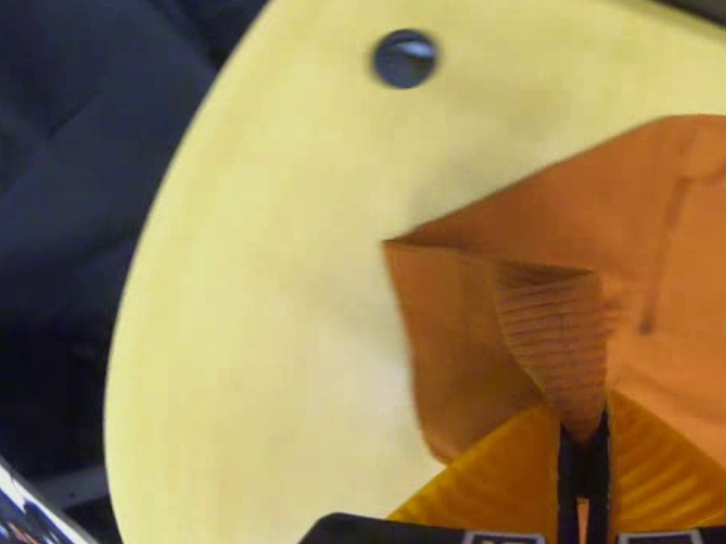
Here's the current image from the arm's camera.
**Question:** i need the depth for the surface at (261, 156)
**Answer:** 39.2 centimeters

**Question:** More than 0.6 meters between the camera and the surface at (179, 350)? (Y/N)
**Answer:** N

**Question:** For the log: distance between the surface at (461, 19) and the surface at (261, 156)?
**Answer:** 20.3 centimeters

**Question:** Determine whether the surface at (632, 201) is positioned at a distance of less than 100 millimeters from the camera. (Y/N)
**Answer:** N

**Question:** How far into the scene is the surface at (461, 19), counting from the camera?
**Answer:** 35.6 centimeters

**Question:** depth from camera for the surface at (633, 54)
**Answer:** 31.8 centimeters

